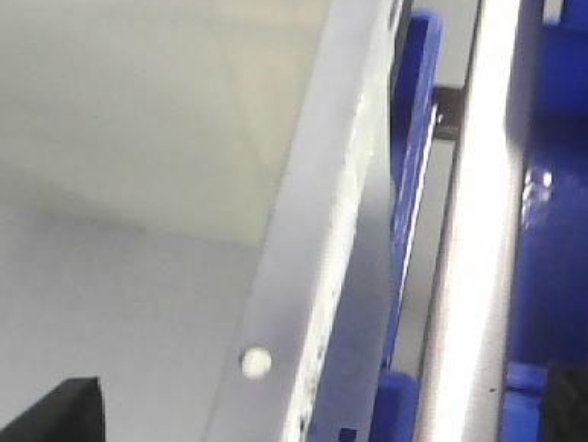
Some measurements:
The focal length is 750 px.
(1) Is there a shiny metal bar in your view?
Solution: Yes, there is.
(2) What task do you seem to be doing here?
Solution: Unclear; no object is being handled in view
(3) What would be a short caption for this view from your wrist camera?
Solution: Close-up of metal rails beside blue plastic
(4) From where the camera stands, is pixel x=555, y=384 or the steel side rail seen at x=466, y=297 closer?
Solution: Pixel x=555, y=384
